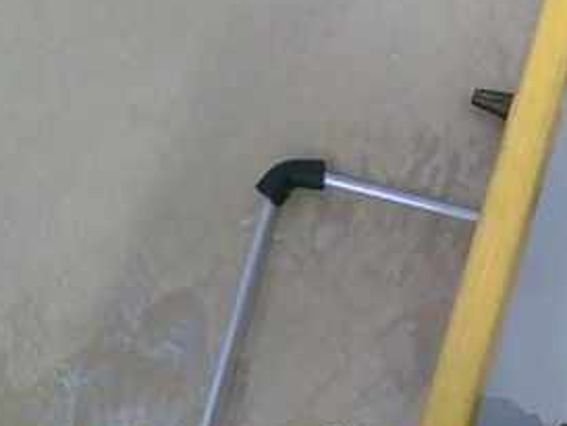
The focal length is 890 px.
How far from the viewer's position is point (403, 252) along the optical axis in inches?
12.75

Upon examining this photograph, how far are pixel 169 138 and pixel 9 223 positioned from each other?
0.063 m

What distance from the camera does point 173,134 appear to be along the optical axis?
0.349m

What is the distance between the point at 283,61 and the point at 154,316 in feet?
0.342

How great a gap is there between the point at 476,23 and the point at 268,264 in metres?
0.119

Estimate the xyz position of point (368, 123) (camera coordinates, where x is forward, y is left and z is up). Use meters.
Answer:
(0.337, -0.032, 0.033)

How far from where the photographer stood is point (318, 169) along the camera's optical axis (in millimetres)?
334

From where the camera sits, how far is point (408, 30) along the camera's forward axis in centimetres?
34.2

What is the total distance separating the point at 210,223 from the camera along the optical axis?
33.9cm

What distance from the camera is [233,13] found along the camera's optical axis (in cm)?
35.5

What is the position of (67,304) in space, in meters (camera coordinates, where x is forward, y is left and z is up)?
(0.341, 0.073, -0.033)

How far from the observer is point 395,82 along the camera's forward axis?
33.9 cm

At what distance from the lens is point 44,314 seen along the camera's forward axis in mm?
342

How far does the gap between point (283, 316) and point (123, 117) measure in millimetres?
94

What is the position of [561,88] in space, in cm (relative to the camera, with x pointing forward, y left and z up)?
(10.4, -3.3, 1.5)

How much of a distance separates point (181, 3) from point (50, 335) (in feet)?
0.427

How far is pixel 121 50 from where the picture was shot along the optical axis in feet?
1.179
